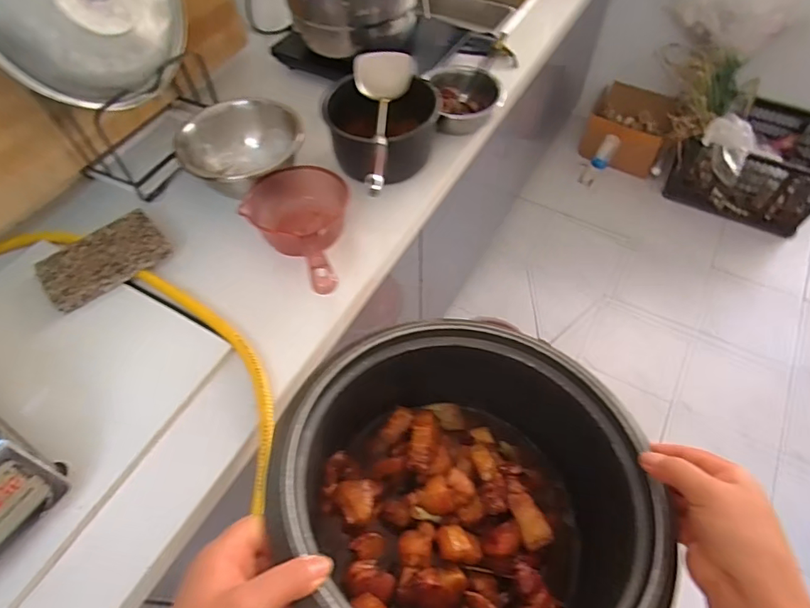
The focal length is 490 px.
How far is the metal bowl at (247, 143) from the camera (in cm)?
86.8
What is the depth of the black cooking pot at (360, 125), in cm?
88.2
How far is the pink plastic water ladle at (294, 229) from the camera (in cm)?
75.2
